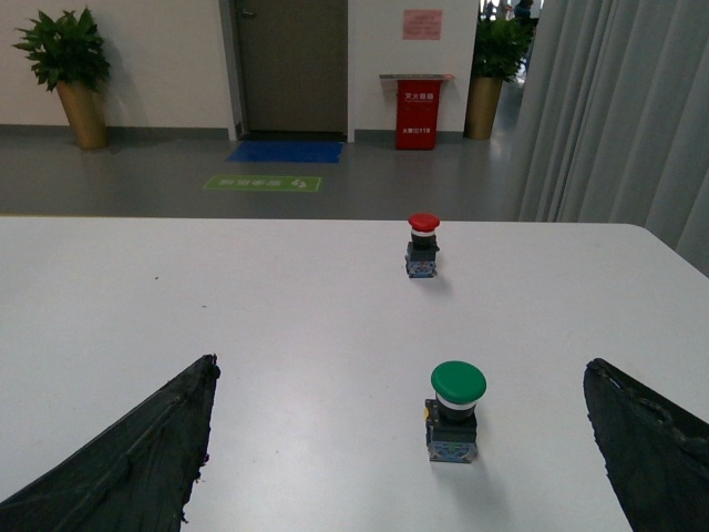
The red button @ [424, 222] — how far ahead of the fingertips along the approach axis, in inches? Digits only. 16.3
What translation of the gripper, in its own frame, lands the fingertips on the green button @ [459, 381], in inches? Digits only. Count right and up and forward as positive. (2.4, -5.6, 5.6)
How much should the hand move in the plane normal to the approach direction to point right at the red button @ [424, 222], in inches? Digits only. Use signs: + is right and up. (2.9, -5.7)
